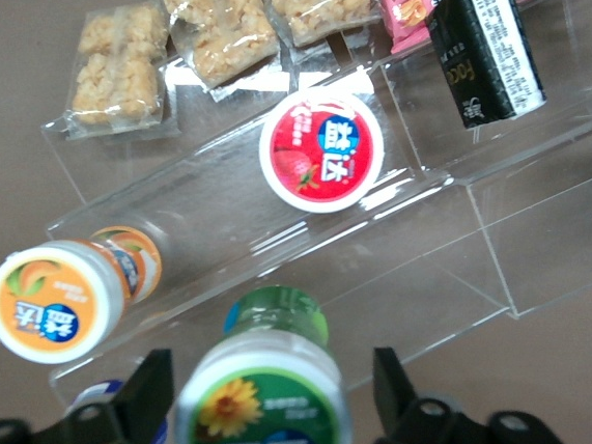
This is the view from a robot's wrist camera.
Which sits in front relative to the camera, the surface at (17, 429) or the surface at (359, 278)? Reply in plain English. Between the surface at (359, 278) and the surface at (17, 429), the nearer to the camera turns out to be the surface at (17, 429).
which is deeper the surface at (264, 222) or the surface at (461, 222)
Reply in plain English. Of the surface at (264, 222) and the surface at (461, 222), the more remote from the camera is the surface at (264, 222).
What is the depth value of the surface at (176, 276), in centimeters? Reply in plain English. The distance between the lens and the surface at (176, 276) is 34.9 centimetres.
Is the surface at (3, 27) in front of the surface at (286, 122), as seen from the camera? No.
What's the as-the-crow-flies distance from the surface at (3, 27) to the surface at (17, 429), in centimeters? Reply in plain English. Straight-line distance, the surface at (3, 27) to the surface at (17, 429): 36.1 centimetres.
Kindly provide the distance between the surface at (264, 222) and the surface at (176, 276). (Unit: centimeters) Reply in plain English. The distance of the surface at (264, 222) from the surface at (176, 276) is about 9.1 centimetres.
